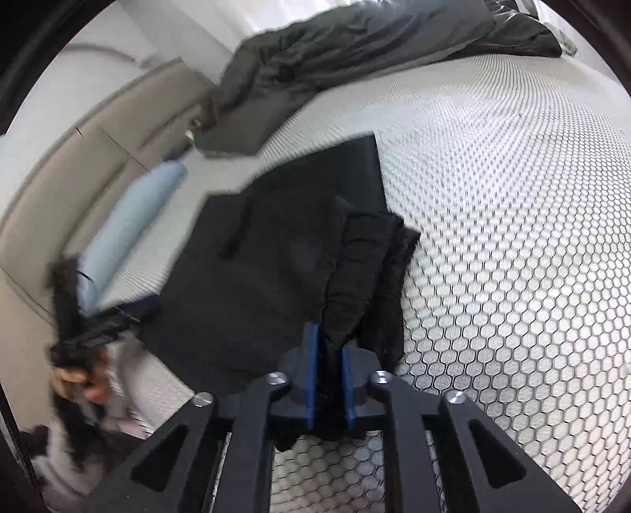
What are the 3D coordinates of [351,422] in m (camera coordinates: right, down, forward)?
(0.009, 0.047, 0.063)

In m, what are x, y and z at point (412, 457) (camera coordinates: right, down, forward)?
(0.022, 0.045, 0.041)

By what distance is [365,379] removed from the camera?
0.252ft

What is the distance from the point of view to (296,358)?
88mm

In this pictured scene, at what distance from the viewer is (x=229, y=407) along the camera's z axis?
65 millimetres

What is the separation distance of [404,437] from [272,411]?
0.039 meters

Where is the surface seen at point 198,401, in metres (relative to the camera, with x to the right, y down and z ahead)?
(-0.039, 0.042, 0.061)

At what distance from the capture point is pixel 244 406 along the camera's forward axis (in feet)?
0.200

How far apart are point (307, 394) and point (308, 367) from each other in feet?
0.041

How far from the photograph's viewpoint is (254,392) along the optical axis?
68 mm

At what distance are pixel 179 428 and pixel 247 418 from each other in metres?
0.022

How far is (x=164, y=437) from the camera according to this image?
1.77 inches

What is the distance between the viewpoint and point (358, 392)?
71mm

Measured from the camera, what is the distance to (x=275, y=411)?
2.52 inches

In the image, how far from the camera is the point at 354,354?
0.301 ft

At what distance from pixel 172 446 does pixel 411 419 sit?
0.225 feet
